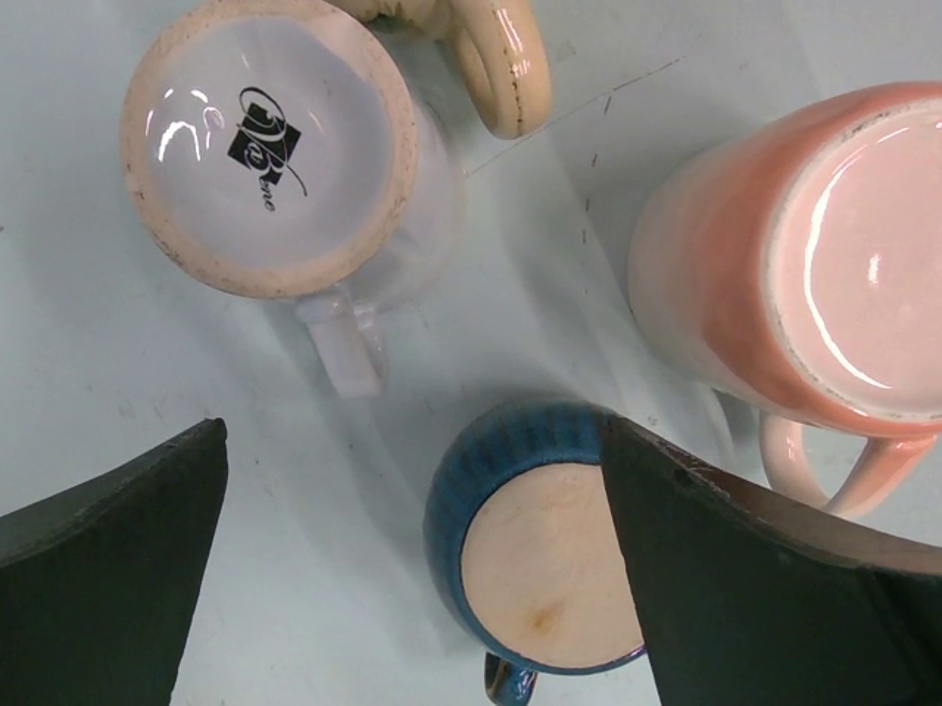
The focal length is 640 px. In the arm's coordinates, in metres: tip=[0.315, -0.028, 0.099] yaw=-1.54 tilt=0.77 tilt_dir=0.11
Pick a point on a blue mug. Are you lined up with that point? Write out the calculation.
Blue mug: at (523, 550)
Where the gripper would land if lowered straight down: (435, 380)
Gap right in the picture ~ 0.028 m
Gap up in the picture ~ -0.039 m
Picture right, in the arm's axes = (cos(yaw), sin(yaw)) = (cos(-1.54), sin(-1.54)) = (0.031, -1.000)
Picture up, in the arm's axes = (-sin(yaw), cos(yaw)) = (1.000, 0.031)
Move = gap right * picture right + gap up * picture up = 0.028 * (0.031, -1.000) + (-0.039) * (1.000, 0.031) = (-0.038, -0.029) m
New position = tip + move = (0.315, -0.028) + (-0.038, -0.029) = (0.277, -0.057) m
Length of the move = sqrt((-0.038)**2 + (-0.029)**2) = 0.048 m
Lined up (within 0.02 m)? 0.048 >= 0.02, so no
